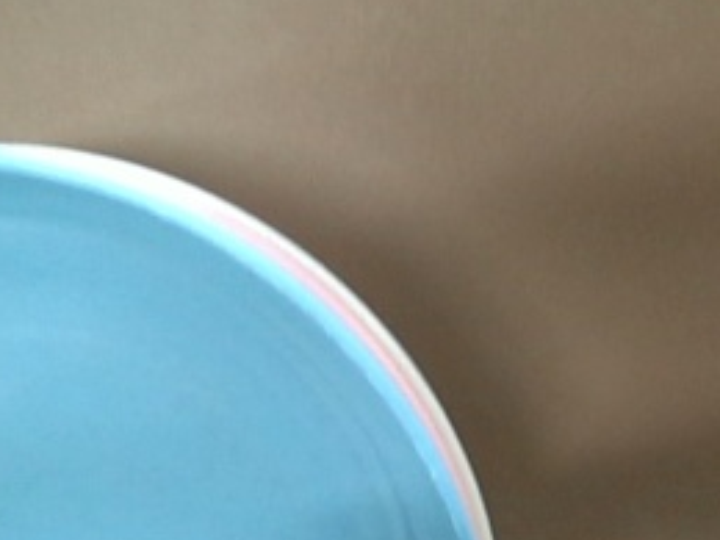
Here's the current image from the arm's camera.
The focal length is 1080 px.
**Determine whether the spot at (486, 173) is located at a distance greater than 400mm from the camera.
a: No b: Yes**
a

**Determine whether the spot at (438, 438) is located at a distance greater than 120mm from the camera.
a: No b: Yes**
b

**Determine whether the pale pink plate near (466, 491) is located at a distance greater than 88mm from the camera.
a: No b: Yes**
b

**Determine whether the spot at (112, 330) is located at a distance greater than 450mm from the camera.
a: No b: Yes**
a

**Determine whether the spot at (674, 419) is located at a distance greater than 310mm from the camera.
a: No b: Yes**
a

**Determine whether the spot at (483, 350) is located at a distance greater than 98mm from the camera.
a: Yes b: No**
a

